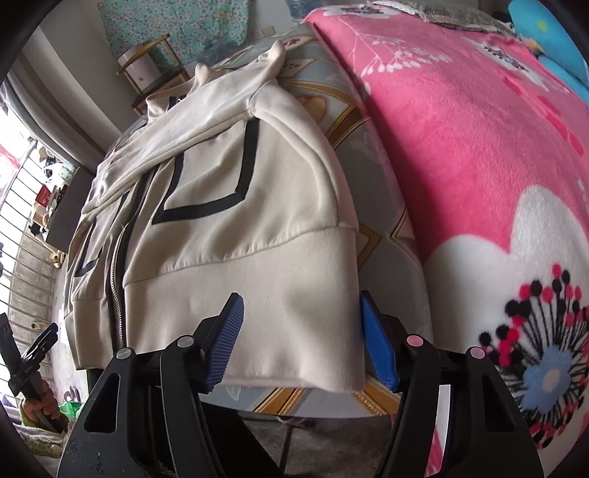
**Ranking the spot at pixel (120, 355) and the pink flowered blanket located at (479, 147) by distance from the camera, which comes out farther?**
The farther one is the pink flowered blanket located at (479, 147).

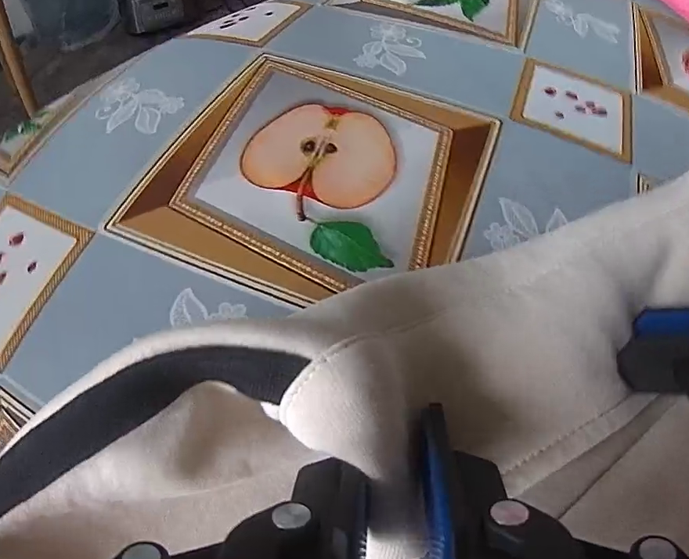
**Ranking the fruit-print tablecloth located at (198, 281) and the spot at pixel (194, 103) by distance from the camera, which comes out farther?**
The farther one is the spot at pixel (194, 103).

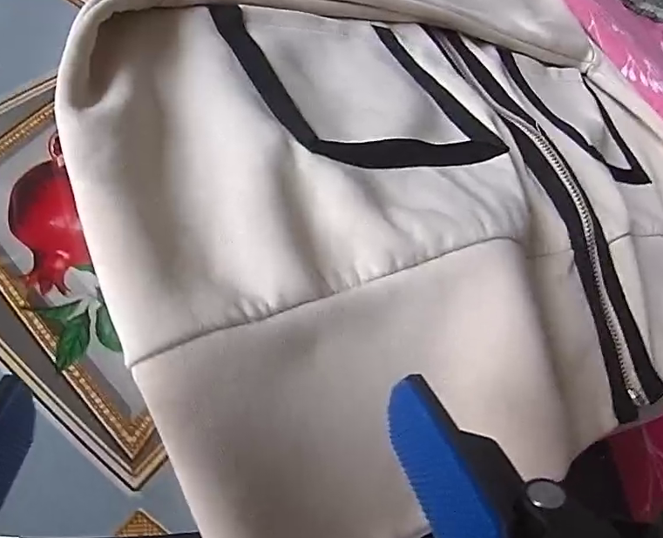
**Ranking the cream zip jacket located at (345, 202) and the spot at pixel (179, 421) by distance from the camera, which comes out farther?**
The farther one is the cream zip jacket located at (345, 202).

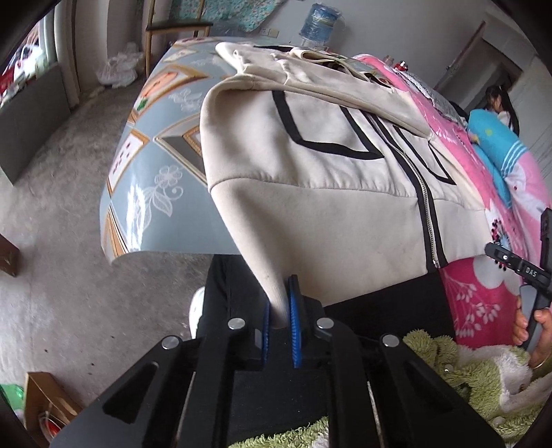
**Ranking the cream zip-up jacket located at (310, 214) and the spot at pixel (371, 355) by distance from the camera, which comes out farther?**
The farther one is the cream zip-up jacket located at (310, 214).

